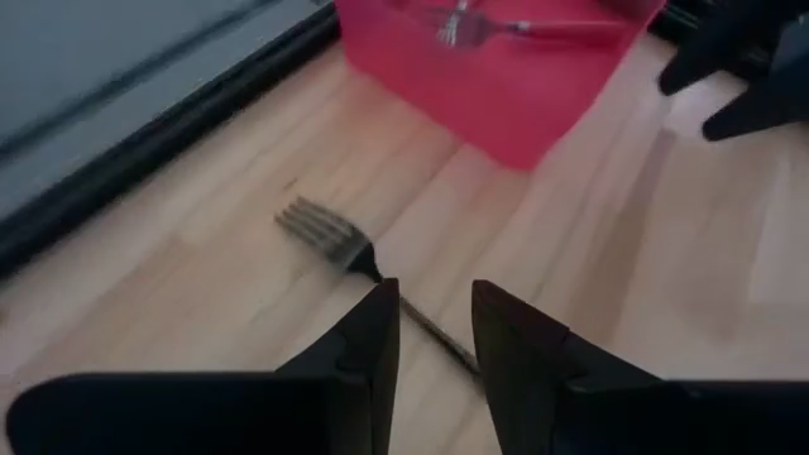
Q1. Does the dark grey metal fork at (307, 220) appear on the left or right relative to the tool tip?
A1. Left

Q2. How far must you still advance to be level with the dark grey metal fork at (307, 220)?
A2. 12.2 cm

